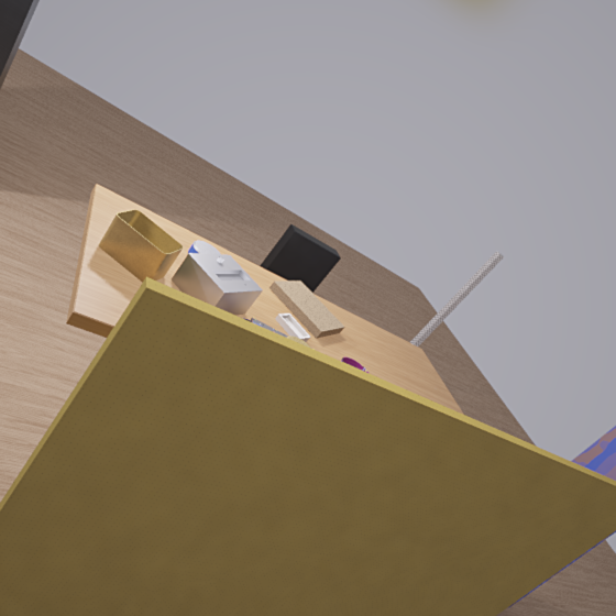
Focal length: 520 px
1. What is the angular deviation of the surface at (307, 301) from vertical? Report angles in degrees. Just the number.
90
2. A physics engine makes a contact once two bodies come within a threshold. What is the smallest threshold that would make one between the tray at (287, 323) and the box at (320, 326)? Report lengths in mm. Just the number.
52
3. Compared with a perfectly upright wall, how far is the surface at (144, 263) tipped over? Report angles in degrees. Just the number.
0
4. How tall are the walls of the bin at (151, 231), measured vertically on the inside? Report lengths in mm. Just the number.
80
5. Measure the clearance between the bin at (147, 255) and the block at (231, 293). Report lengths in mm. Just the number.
15
